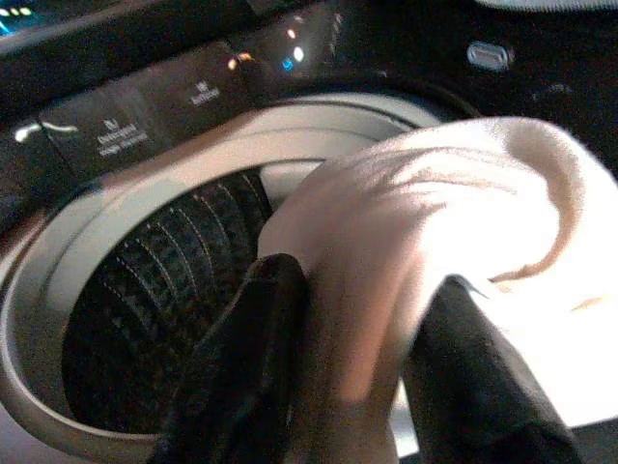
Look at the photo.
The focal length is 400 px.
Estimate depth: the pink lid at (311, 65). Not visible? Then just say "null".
null
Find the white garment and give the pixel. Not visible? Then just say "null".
(415, 221)
